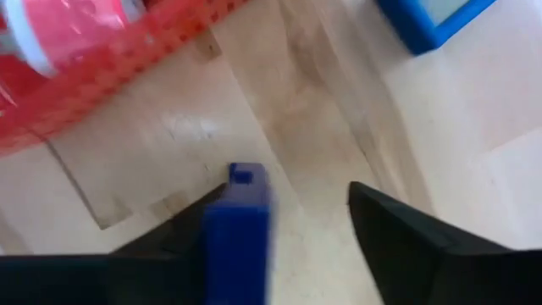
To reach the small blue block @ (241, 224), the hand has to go left.
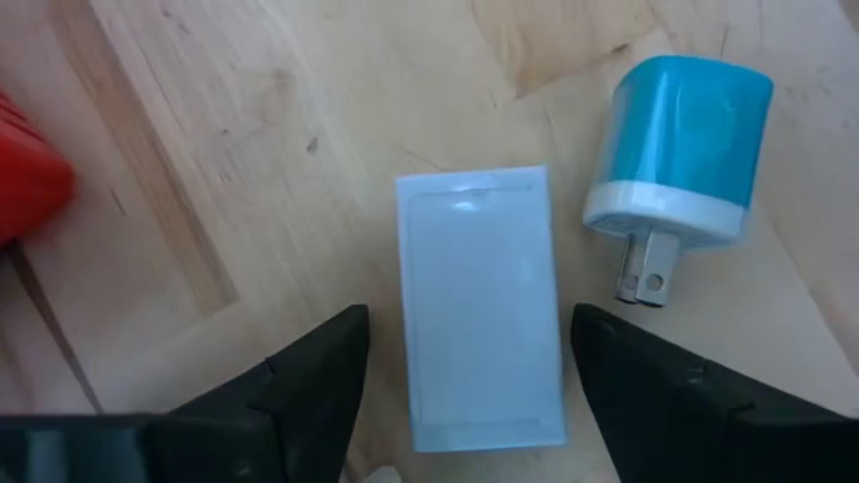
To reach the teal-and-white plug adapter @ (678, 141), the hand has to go right.
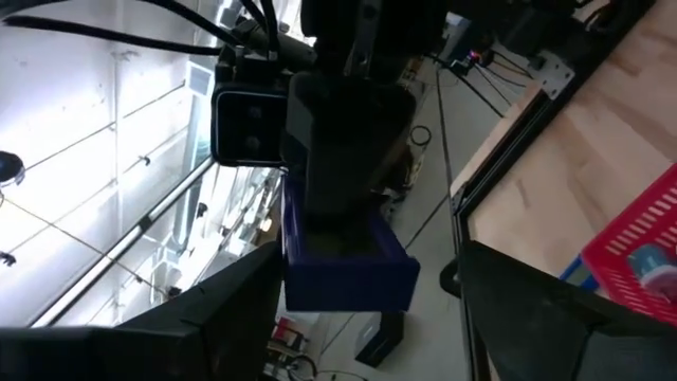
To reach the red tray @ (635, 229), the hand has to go right.
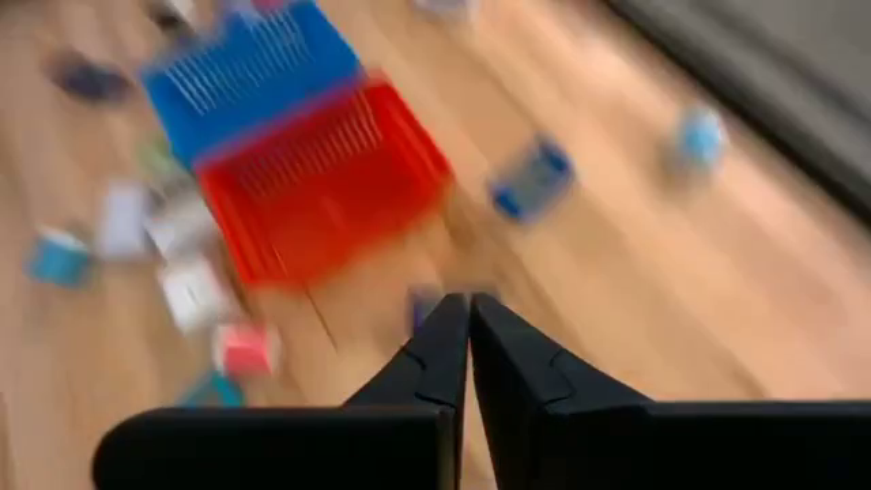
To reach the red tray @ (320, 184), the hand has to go left.
